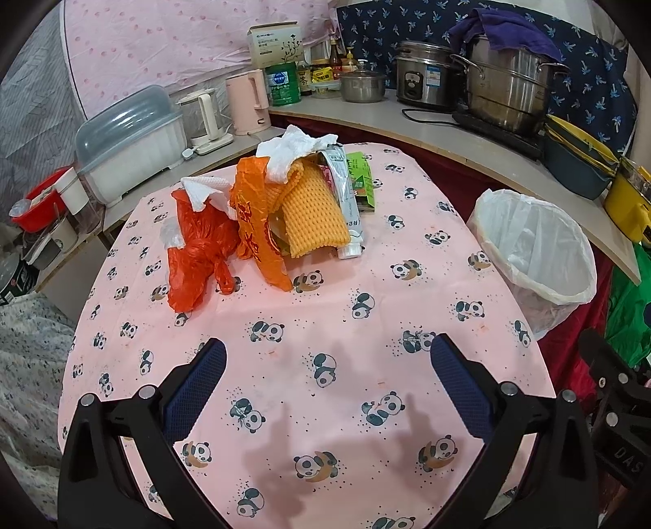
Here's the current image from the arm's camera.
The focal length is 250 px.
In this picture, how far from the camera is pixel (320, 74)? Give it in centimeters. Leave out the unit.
92.2
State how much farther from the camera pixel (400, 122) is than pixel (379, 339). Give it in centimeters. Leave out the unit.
36.3
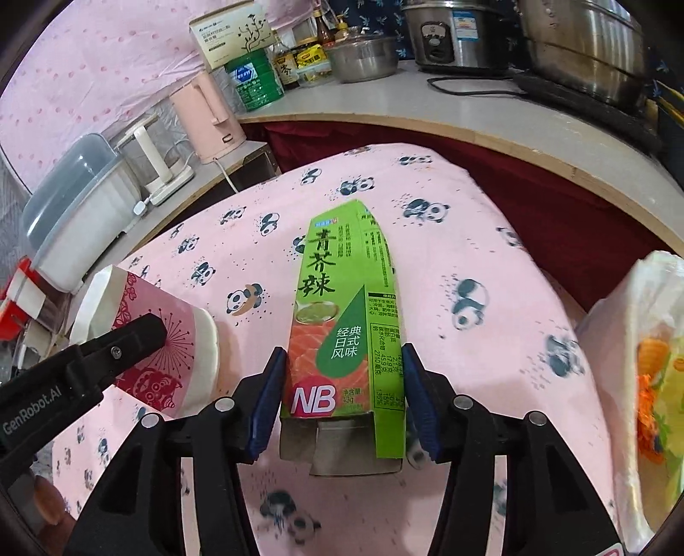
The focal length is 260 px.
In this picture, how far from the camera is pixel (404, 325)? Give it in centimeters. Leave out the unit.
15.3
